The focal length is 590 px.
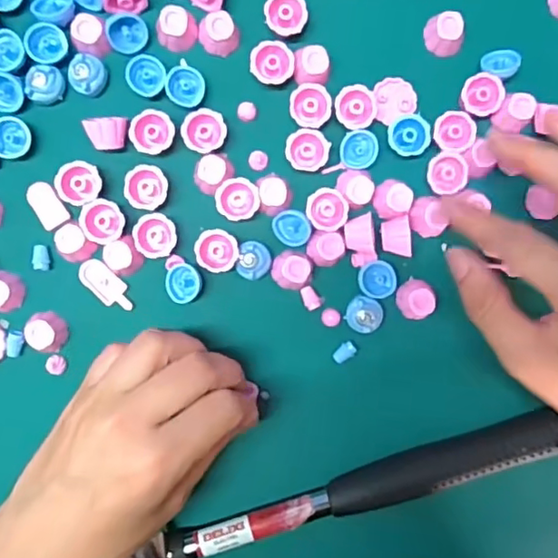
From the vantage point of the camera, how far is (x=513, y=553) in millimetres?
326

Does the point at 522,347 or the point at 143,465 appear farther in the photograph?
the point at 522,347

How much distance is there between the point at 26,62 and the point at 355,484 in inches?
10.41

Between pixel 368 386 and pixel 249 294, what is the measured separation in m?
0.079

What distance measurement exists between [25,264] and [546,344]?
0.809 feet

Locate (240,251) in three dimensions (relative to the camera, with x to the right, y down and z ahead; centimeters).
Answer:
(-1.9, -1.3, 29.5)

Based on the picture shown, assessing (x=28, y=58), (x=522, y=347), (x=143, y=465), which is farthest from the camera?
(x=28, y=58)

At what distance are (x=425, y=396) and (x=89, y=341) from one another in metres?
0.176

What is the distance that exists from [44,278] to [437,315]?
0.661 ft

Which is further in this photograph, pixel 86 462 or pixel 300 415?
pixel 300 415

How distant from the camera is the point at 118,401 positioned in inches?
9.53

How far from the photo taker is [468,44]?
1.011 ft

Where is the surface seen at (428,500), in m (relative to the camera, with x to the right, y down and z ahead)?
(0.083, 0.123, 0.329)

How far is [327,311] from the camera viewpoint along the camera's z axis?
0.307m

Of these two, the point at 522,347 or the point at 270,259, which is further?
the point at 270,259

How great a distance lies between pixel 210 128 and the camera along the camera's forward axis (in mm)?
290

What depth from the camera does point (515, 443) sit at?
0.302 m

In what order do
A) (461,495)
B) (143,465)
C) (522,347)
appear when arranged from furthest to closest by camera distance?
1. (461,495)
2. (522,347)
3. (143,465)

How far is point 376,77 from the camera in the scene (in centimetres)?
30.4

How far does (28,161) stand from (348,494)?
23.1 cm

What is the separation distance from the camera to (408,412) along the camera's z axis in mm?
311

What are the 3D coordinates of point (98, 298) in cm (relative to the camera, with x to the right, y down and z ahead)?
(-9.1, 1.0, 30.0)

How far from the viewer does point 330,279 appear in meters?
0.307
